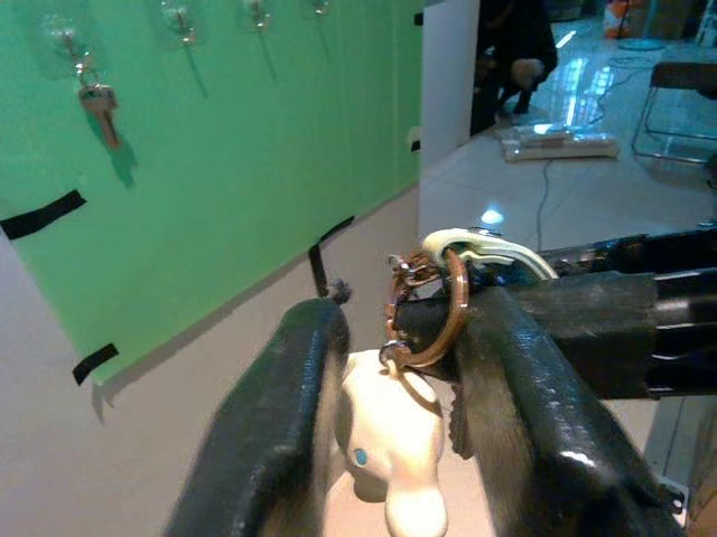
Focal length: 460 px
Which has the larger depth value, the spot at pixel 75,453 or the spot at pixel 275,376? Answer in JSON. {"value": "spot at pixel 75,453"}
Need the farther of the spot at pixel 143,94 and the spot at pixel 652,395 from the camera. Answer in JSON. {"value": "spot at pixel 143,94"}
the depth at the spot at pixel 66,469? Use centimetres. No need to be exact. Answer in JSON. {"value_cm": 44}
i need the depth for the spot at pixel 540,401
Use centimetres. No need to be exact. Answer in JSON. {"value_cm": 6}
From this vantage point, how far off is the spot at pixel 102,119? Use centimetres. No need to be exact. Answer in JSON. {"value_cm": 36}
